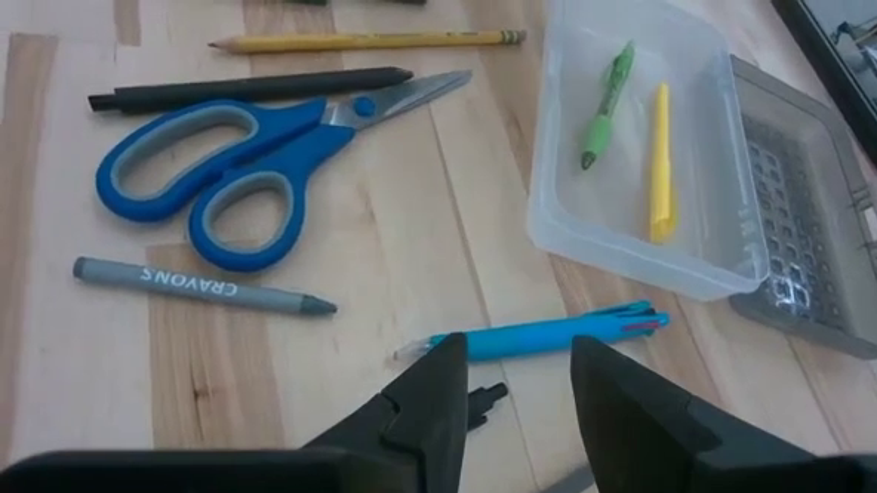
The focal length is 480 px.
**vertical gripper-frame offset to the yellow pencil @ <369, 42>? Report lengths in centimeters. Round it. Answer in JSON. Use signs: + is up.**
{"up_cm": 8}

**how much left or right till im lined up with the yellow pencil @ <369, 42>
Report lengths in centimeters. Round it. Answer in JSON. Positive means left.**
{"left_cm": 7}

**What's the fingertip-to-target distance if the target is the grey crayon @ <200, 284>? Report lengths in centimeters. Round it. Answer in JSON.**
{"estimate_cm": 13}

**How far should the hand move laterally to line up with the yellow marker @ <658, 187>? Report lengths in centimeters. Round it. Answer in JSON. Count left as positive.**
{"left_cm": -10}

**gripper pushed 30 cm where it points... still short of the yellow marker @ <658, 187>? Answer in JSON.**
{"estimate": false}

